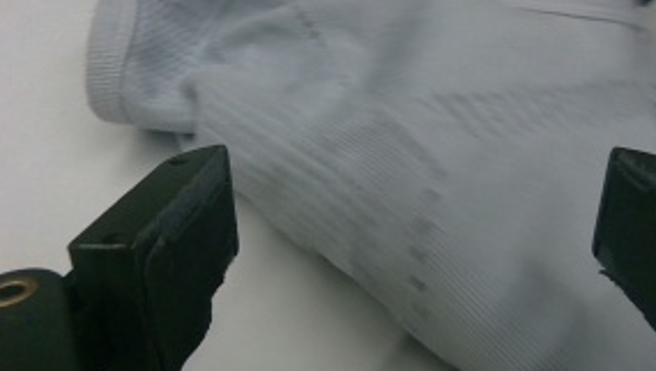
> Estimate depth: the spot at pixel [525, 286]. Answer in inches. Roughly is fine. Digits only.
4
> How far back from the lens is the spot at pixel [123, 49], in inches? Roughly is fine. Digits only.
7
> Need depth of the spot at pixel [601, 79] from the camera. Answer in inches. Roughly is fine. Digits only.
6
